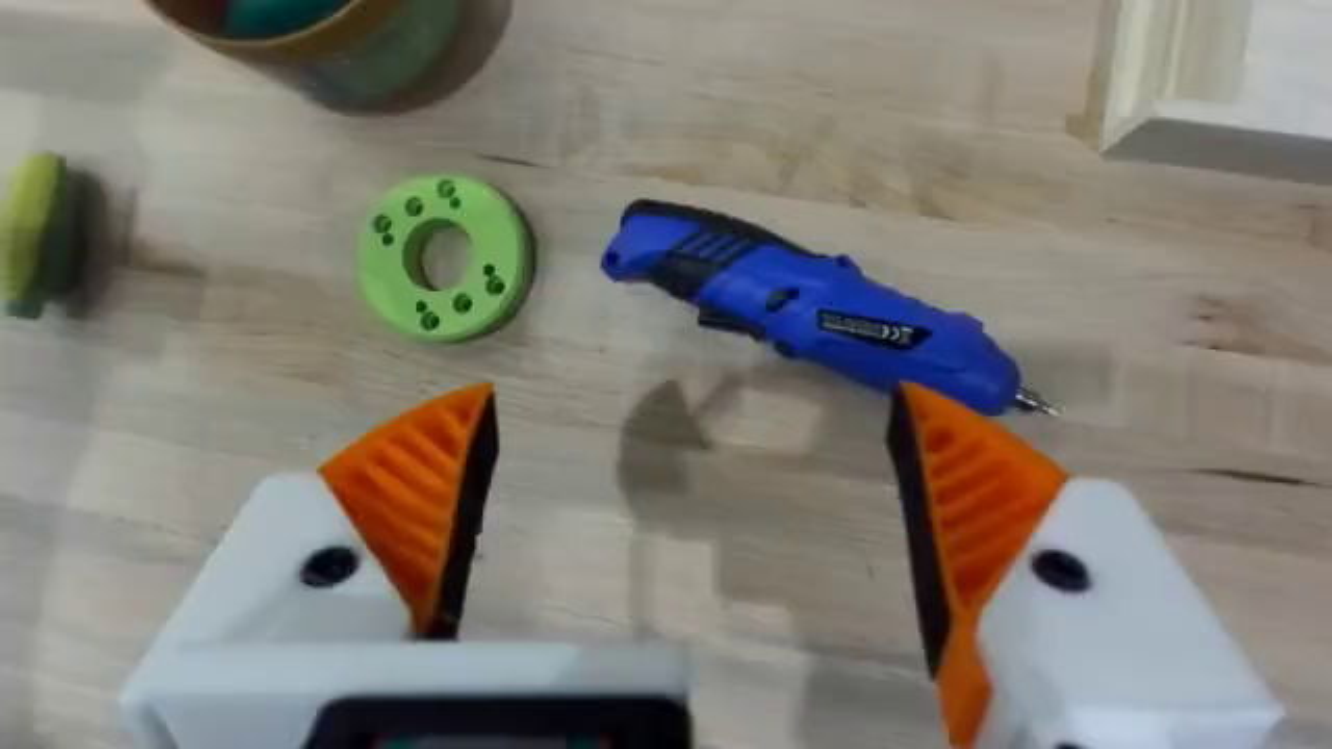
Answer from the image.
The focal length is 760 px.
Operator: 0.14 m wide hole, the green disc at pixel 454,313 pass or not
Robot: yes
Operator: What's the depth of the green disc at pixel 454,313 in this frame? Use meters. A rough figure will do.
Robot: 0.39 m
